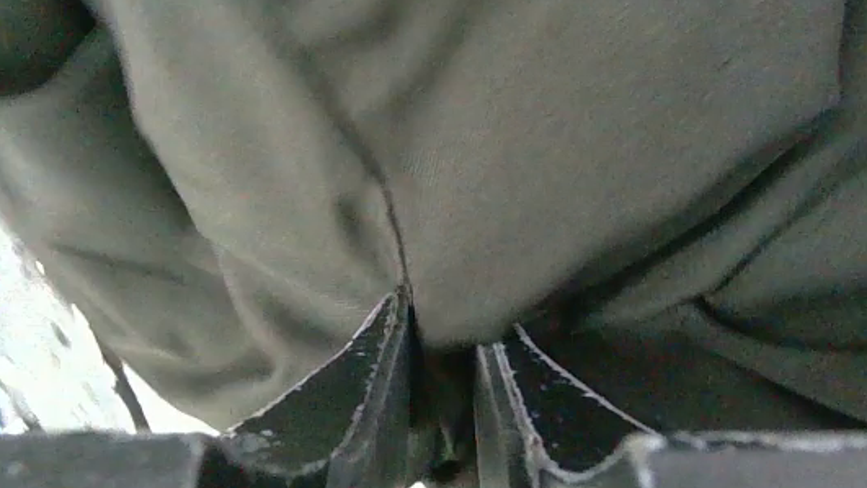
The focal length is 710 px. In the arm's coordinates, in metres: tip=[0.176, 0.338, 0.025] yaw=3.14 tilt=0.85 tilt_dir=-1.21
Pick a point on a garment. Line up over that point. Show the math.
Garment: at (662, 87)
Where the gripper would land: (456, 299)
Offset right in the picture ≈ 0.045 m
Offset up in the picture ≈ 0.043 m
Picture right, in the arm's axes = (cos(yaw), sin(yaw)) = (cos(3.14), sin(3.14)) = (-1.000, 0.002)
Picture up, in the arm's axes = (-sin(yaw), cos(yaw)) = (-0.002, -1.000)
Move = offset right · picture right + offset up · picture up = 0.045 · (-1.000, 0.002) + 0.043 · (-0.002, -1.000) = (-0.045, -0.043) m
New position = tip + move = (0.176, 0.338) + (-0.045, -0.043) = (0.131, 0.295) m
Length of the move = √((-0.045)² + (-0.043)²) = 0.062 m
Lined up before moving (within 0.02 m)? 0.062 ≥ 0.02, so no
